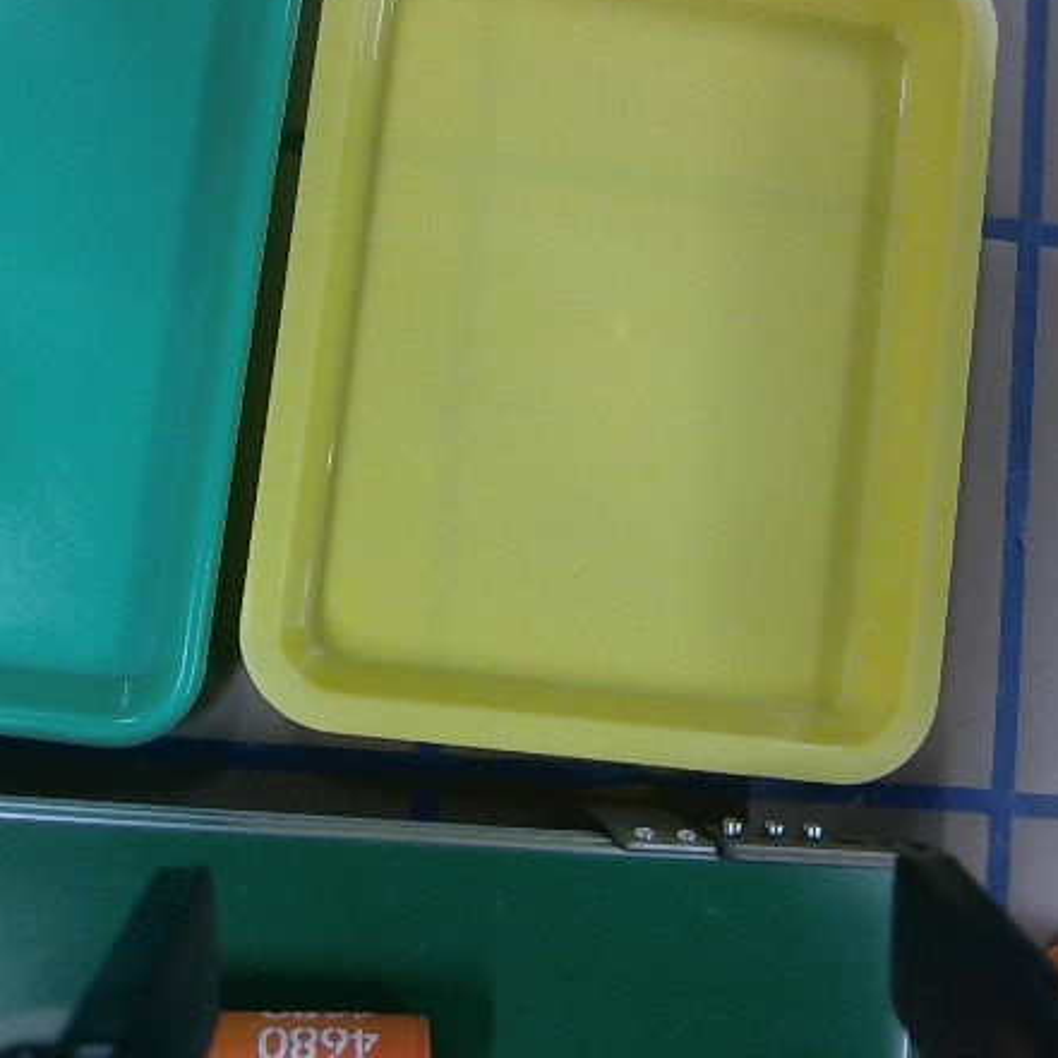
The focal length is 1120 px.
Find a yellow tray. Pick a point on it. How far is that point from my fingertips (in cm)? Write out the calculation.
Where the fingertips would meet: at (545, 884), depth ≈ 16.0 cm
Yellow tray: at (610, 471), depth ≈ 44.2 cm
Ahead = object depth - fingertip depth = 44.2 - 16.0 = 28.2 cm
Right of the fingertips ≈ 4.7 cm
Down from the fingertips ≈ -6.2 cm
Straight-line distance = √(ahead² + right² + down²) = √(28.2² + 4.7² + (-6.2)²) = 29.3 cm
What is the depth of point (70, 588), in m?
0.414
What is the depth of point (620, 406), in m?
0.444
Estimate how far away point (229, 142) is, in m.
0.427
